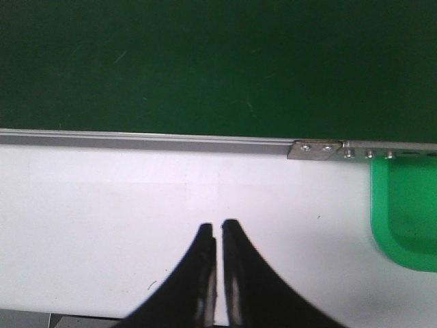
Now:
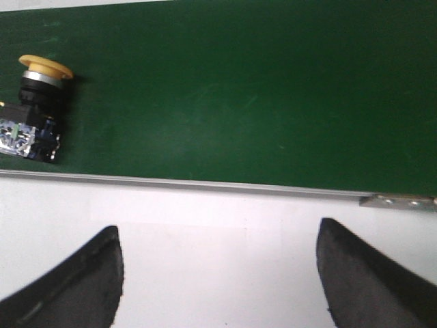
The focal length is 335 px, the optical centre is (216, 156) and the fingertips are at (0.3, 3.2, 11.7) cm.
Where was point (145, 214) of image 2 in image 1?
[86, 174]
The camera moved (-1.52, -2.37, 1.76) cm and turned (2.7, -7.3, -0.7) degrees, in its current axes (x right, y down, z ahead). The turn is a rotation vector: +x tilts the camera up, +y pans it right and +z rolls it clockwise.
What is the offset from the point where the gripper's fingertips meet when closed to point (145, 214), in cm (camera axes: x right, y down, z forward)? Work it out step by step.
In image 1: (86, 174)
Lens distortion: small
Corrected for the turn = (86, 174) rotated by (-2.7, 7.3, 0.7) degrees = (132, 188)
Shift in y = 188 - 214 = -26 px
Pixels from centre = 188 - 156 = 32 px
Depth = (focal length × move down - pixels from centre × move ahead) / shift = (335 × (-2.37) - 32 × 1.76) / (-26) = (-793.95 - 56.32) / (-26) = -850.27 / (-26) = 32.7 cm
Right of the camera = (x - centre x) × depth / focal length = (145 - 216) × 32.7 / 335 = -6.9 cm
Down from the camera = (y - centre y) × depth / focal length = (214 - 156) × 32.7 / 335 = 5.7 cm
Offset = (right, down, depth) - fingertips = (-6.9, 5.7, 32.7) - (0.3, 3.2, 11.7) = (-7.2, 2.5, 21.0) cm
Would the fingertips close on that exact spot? no
